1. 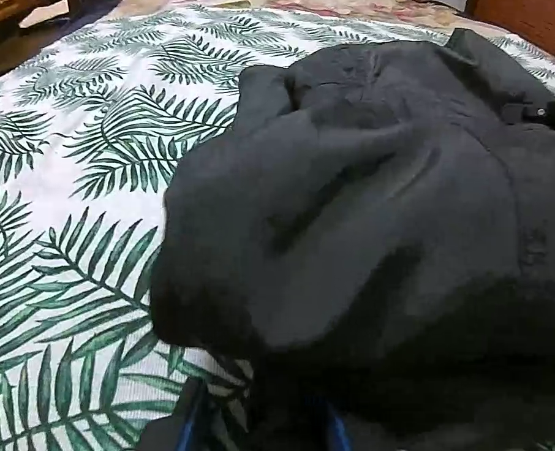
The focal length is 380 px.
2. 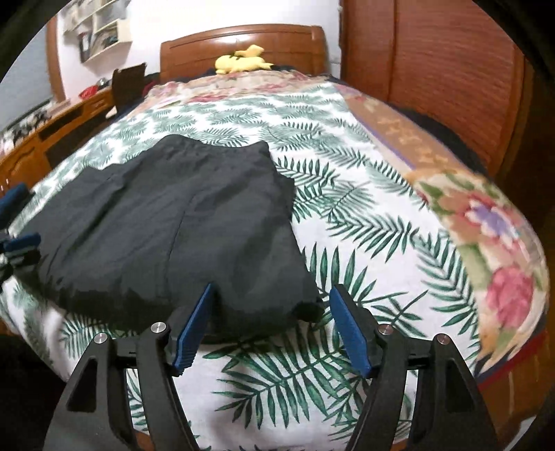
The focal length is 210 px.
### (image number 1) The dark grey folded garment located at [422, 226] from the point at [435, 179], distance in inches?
0.5 in

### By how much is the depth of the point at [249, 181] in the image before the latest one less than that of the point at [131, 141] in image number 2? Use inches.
17.6 in

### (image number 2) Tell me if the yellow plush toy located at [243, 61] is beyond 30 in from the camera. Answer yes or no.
yes

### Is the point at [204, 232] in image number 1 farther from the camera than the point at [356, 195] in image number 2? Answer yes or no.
no

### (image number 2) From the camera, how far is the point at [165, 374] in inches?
1.9 in

